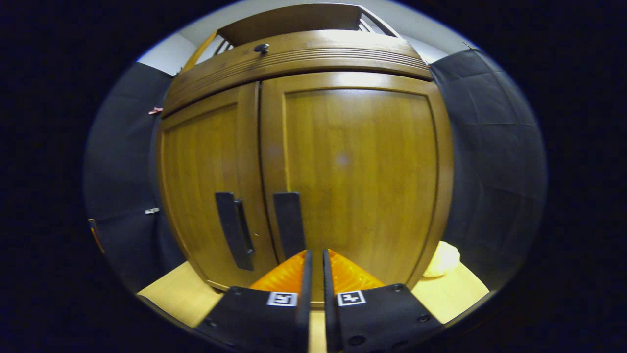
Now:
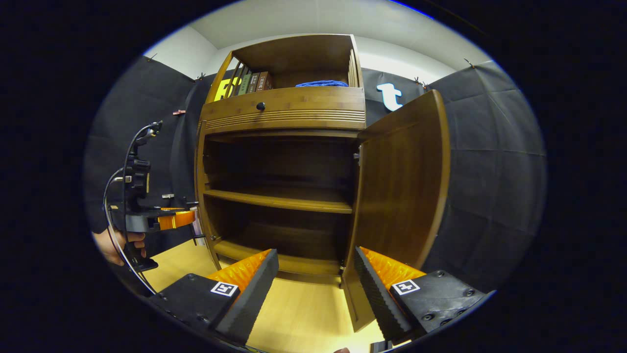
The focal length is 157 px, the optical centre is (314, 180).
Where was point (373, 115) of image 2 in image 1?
hidden
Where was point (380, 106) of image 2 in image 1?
hidden
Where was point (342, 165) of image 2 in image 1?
hidden
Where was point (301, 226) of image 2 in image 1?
hidden
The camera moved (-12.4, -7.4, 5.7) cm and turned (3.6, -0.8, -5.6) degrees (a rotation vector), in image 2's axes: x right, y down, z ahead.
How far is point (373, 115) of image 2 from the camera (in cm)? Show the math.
In image 1: hidden, so can't triangulate
Estimated depth ~ 93.3 cm
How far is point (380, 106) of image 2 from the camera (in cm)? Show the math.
In image 1: hidden, so can't triangulate
Estimated depth ~ 92.2 cm
